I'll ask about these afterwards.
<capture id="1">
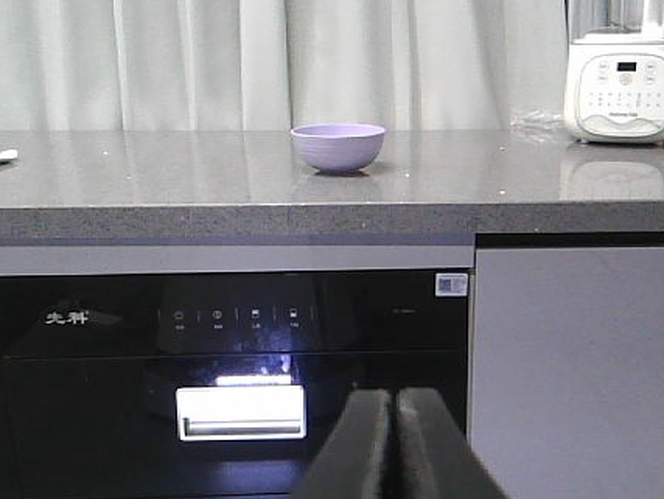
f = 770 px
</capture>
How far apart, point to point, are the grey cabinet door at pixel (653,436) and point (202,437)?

59.8 cm.

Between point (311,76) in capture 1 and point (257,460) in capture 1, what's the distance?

79.0 cm.

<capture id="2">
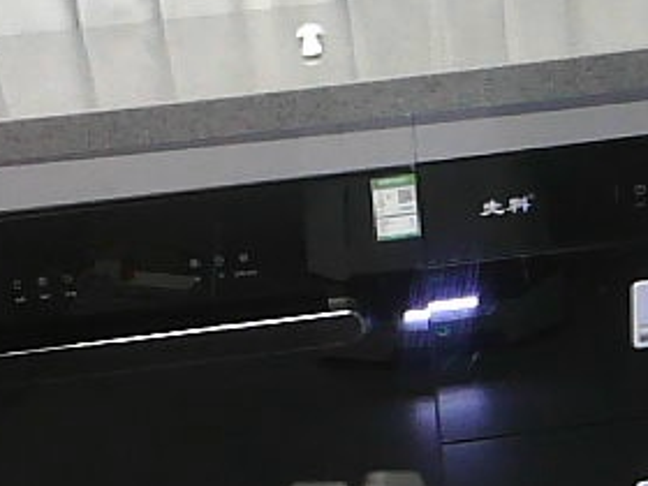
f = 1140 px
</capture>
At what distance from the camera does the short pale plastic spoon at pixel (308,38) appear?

130.1 cm.

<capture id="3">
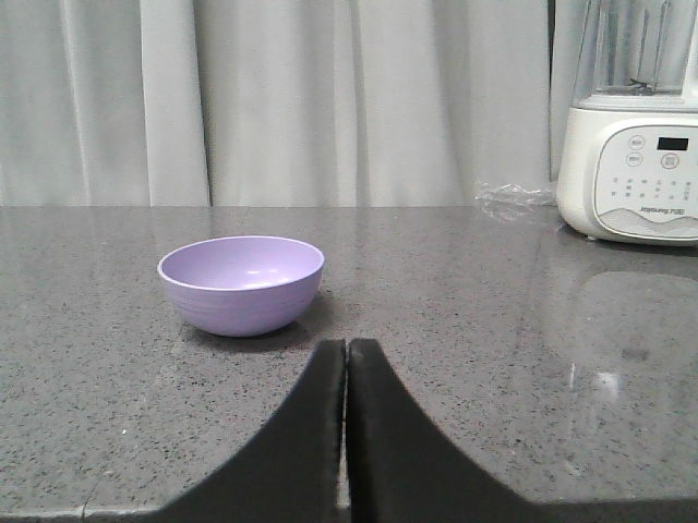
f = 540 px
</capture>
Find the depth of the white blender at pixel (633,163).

63.0 cm.

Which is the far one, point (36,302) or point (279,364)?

Point (36,302).

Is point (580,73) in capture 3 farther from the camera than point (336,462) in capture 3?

Yes.

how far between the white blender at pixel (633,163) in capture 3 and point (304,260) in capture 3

40.9 cm.

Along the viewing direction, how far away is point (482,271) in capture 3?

59.8 cm.

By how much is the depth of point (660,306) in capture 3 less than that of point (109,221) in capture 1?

42.5 cm.

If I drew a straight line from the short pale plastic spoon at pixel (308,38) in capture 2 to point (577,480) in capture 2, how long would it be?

57.4 cm.

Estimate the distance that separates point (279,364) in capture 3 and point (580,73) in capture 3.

64.8 cm.

